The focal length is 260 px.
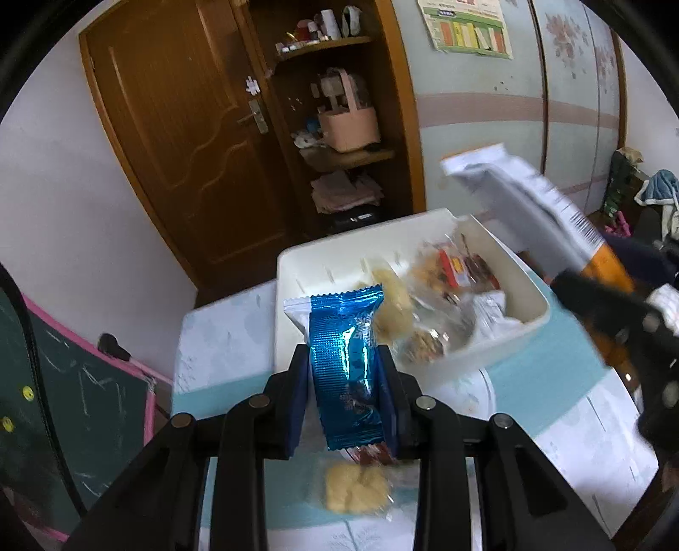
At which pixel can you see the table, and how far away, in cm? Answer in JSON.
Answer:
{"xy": [225, 335], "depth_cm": 43.2}

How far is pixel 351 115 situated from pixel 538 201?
34.59 inches

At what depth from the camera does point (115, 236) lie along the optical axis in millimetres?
869

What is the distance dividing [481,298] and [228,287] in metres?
1.58

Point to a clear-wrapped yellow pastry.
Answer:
(357, 492)

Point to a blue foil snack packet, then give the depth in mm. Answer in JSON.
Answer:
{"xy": [346, 365], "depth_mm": 103}

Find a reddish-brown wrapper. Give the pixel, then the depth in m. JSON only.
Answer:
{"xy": [371, 454], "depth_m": 0.239}

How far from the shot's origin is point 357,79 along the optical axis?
689 millimetres

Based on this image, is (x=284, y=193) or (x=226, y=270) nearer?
(x=284, y=193)

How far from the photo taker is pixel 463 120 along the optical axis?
0.70 meters

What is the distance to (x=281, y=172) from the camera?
1.29 meters

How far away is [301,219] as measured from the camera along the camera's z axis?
1.52 meters

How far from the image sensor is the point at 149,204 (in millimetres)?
1147

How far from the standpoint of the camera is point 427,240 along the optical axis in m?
0.42

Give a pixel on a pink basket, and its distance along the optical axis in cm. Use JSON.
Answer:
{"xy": [348, 127], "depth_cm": 79.3}

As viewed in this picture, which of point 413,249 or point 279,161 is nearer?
point 413,249

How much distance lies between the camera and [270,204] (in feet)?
4.61

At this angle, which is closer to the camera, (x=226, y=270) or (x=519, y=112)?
(x=519, y=112)

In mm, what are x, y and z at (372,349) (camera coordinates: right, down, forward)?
(15, 27, 109)

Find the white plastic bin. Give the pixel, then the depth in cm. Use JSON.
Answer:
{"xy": [501, 348], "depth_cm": 24.3}

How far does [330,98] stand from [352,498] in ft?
3.94

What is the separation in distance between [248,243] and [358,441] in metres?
1.57

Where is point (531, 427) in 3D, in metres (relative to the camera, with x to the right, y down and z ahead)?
(0.229, 0.165, 0.211)
